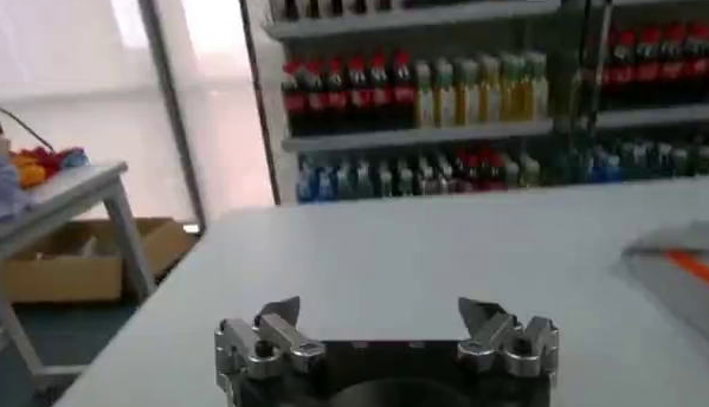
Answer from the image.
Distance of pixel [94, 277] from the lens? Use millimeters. 1736 mm from the camera.
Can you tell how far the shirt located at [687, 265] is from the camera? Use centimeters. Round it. Close to 37 cm.
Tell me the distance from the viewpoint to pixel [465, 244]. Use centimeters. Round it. Estimated at 45 cm.
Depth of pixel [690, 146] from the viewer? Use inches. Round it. Approximately 52 in.
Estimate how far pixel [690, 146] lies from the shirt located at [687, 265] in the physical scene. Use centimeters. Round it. 129 cm or so.
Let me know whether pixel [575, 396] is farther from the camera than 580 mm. nope
